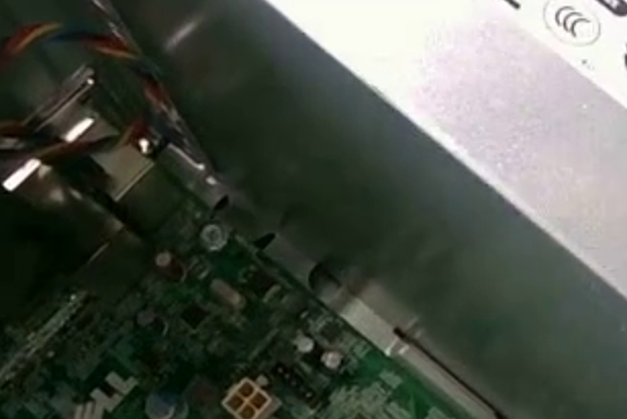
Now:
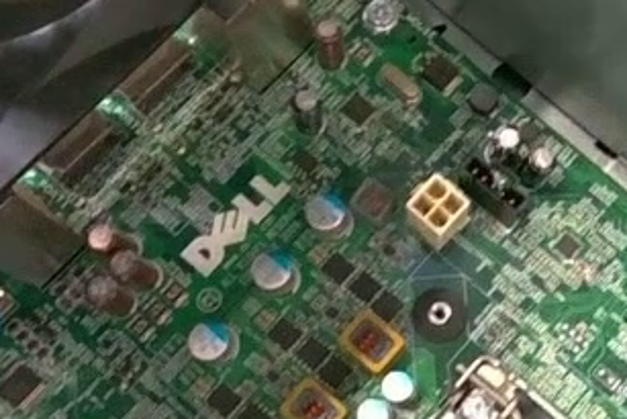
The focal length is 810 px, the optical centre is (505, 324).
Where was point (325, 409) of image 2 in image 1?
out of view
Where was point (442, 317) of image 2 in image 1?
out of view
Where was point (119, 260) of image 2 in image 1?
out of view
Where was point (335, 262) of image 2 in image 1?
out of view
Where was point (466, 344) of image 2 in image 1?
out of view
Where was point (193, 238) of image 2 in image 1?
out of view
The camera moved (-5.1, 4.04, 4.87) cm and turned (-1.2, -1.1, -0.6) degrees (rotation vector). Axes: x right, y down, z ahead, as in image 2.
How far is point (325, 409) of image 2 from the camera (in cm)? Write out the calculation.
Same point in image 1: out of view, so can't triangulate
Depth by eye ≈ 16.4 cm
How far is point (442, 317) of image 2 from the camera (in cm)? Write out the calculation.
Same point in image 1: out of view, so can't triangulate
Depth by eye ≈ 17.7 cm
